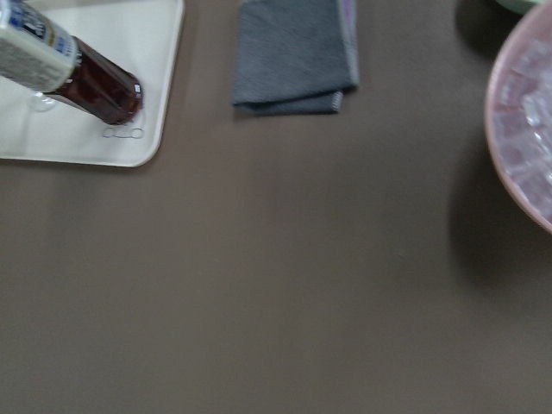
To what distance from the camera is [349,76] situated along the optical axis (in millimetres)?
383

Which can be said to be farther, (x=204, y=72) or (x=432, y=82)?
(x=204, y=72)

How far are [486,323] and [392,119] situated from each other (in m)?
0.193

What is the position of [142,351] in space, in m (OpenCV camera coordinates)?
(-0.143, 0.156, 0.426)

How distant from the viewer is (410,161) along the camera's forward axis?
363 mm

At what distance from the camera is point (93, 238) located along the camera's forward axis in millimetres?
472

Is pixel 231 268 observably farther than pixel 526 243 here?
Yes

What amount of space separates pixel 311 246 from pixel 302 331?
3.14 inches

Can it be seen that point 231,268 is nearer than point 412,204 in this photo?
No

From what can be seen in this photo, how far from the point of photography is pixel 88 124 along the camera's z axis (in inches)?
19.81

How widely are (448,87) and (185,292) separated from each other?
32.7cm

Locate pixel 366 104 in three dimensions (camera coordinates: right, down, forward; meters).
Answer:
(0.086, -0.097, 0.385)

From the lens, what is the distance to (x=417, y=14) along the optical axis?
1.255ft

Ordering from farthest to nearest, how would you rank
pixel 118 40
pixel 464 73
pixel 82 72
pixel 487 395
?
pixel 118 40 → pixel 82 72 → pixel 464 73 → pixel 487 395

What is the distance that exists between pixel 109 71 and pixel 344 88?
9.89 inches

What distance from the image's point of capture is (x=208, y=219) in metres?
0.424

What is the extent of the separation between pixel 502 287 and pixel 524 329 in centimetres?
3.5

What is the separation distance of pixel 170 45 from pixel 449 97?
323mm

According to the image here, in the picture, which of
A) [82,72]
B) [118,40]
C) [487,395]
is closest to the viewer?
[487,395]

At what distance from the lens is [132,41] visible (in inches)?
19.71

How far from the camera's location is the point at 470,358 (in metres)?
0.322

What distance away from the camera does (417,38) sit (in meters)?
0.378

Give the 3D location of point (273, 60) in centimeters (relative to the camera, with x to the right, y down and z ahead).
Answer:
(-0.3, -15.1, 41.6)
